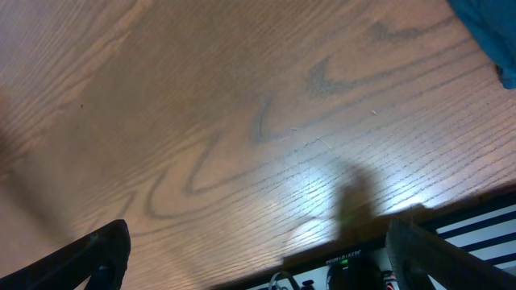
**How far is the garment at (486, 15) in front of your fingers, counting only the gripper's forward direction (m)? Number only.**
0.17

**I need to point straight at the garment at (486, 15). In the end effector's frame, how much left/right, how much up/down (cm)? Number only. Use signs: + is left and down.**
-19, -8

